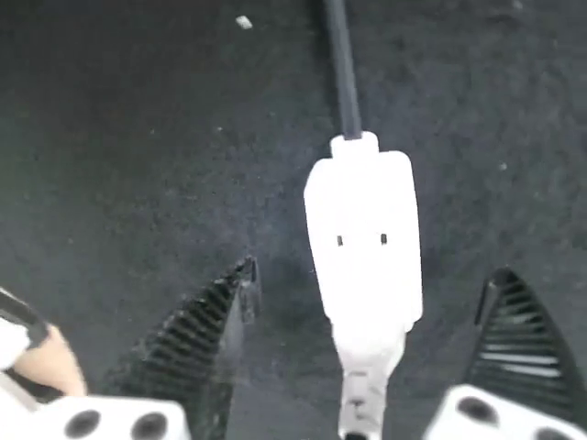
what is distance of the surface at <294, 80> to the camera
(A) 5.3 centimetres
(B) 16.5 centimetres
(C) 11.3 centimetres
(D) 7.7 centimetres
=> (C)
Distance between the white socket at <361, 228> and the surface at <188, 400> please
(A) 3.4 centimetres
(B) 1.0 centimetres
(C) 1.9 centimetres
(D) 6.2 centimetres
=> (D)
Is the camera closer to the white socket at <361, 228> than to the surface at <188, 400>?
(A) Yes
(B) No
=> (B)
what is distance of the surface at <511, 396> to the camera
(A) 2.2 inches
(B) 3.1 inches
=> (B)
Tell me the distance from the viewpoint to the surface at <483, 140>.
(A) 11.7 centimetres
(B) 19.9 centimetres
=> (A)
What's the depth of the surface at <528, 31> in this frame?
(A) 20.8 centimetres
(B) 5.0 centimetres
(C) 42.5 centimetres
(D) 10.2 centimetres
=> (D)
